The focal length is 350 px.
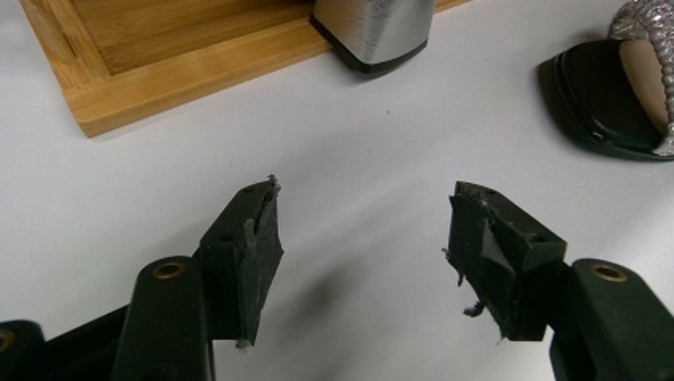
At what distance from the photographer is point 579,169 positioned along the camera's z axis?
192mm

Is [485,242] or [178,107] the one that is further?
[178,107]

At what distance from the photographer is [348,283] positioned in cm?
14.3

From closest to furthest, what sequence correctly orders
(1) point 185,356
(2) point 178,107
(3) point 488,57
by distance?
(1) point 185,356 → (2) point 178,107 → (3) point 488,57

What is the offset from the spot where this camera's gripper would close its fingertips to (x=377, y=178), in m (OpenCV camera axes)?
(0.010, -0.013, 0.054)

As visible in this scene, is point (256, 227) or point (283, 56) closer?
point (256, 227)

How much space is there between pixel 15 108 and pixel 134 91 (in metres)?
0.051

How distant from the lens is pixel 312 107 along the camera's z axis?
17.9 centimetres

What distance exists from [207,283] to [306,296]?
2.86 inches

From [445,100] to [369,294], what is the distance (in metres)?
0.119

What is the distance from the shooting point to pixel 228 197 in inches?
5.92

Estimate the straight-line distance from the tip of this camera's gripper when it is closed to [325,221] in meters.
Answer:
0.043

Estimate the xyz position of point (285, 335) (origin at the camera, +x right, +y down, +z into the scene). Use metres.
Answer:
(-0.020, 0.055, 0.131)

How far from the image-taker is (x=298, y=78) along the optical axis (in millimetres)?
185

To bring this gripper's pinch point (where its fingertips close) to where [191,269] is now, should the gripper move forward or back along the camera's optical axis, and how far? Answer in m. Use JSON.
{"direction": "back", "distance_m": 0.047}

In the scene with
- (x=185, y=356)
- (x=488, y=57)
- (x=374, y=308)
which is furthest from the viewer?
(x=488, y=57)

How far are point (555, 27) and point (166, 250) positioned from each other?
287mm

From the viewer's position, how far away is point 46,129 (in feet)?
0.490

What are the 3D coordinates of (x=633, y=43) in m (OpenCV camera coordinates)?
(0.182, -0.091, 0.211)

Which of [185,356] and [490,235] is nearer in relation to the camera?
[185,356]

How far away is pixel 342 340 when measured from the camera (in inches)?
5.26

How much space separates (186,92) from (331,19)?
81mm

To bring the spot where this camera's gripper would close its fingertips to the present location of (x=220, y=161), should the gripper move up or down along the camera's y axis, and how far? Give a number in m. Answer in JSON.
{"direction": "up", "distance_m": 0.021}

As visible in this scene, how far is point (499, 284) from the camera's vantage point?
0.078 meters

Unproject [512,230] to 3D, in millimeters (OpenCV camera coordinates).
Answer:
(38, 9, 75)

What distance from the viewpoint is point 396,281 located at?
147 millimetres

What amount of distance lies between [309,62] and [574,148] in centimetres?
16.0
